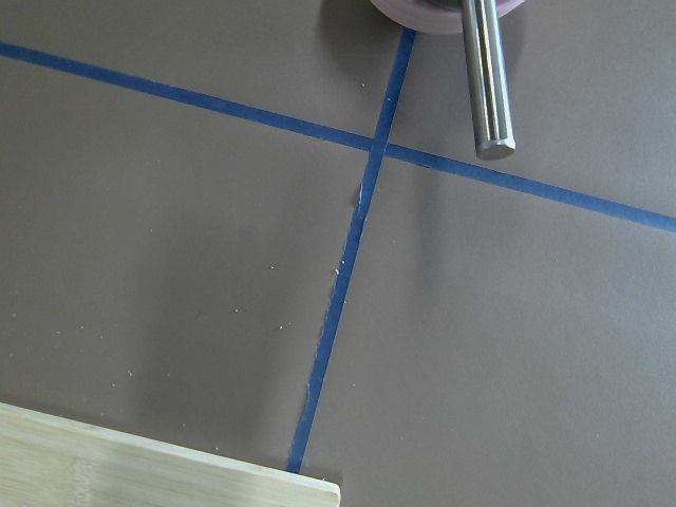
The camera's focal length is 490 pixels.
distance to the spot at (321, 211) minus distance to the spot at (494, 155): 108 millimeters
